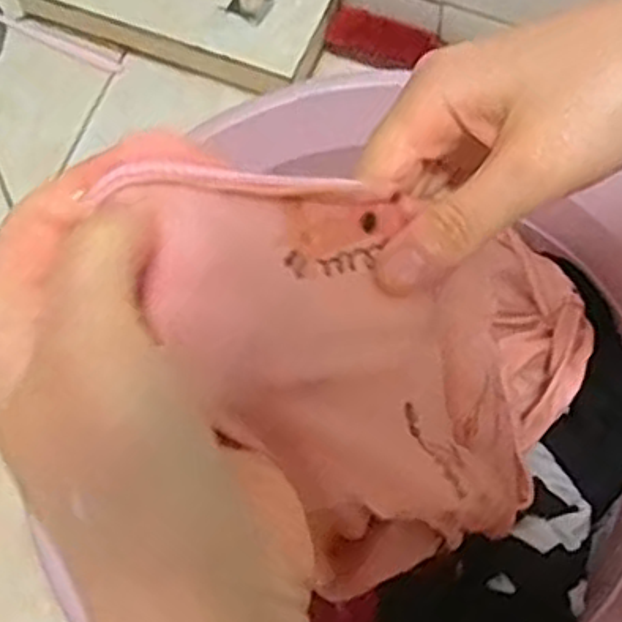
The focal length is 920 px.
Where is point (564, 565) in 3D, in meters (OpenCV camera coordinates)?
(0.168, 0.169, 0.591)

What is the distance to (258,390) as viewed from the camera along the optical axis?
0.221 metres

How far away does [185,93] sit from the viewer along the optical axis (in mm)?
877

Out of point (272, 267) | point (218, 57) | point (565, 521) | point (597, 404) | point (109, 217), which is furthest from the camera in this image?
point (218, 57)

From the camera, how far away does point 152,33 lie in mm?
856

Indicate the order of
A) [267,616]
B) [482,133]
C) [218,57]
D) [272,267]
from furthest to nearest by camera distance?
1. [218,57]
2. [482,133]
3. [272,267]
4. [267,616]

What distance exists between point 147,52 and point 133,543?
76.6 centimetres

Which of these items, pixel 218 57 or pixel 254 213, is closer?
pixel 254 213

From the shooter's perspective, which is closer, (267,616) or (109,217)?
(267,616)

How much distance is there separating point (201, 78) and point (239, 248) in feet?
2.222

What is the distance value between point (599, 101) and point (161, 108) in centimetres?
66.7

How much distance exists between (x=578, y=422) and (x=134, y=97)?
494 millimetres

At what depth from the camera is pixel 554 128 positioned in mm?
255

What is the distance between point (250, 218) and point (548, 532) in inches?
17.06

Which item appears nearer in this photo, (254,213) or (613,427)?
(254,213)

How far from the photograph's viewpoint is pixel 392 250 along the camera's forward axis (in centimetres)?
27.7

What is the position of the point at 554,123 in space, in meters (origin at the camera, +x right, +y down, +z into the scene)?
(0.067, -0.051, 0.255)

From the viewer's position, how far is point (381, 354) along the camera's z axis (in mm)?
268

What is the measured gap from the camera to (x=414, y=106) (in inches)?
10.80

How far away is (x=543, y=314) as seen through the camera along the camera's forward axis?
644mm

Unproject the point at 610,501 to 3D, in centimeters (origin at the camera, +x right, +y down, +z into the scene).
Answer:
(21.2, 13.4, 63.3)

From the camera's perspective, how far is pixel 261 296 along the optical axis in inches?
8.91

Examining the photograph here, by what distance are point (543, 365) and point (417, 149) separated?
15.85 inches
